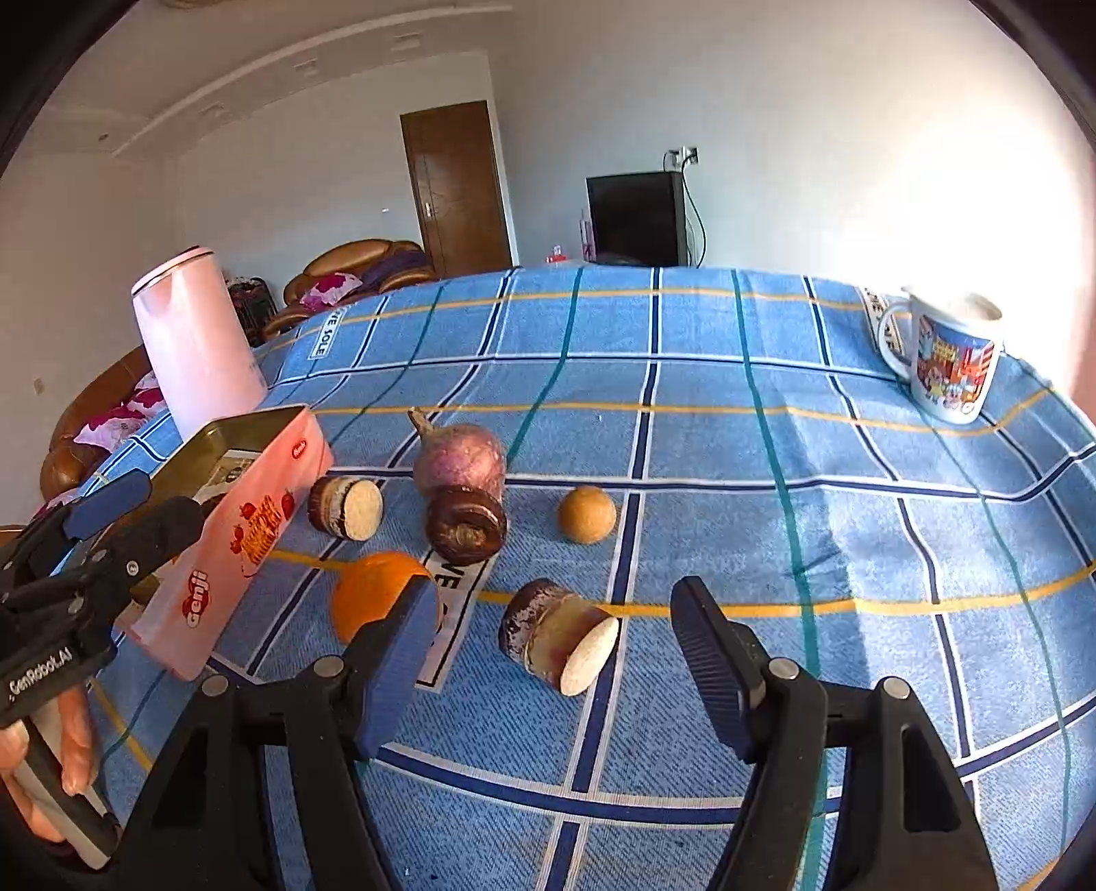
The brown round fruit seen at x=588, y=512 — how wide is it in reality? approximately 2.6 centimetres
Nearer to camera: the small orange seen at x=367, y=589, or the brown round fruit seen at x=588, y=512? the small orange
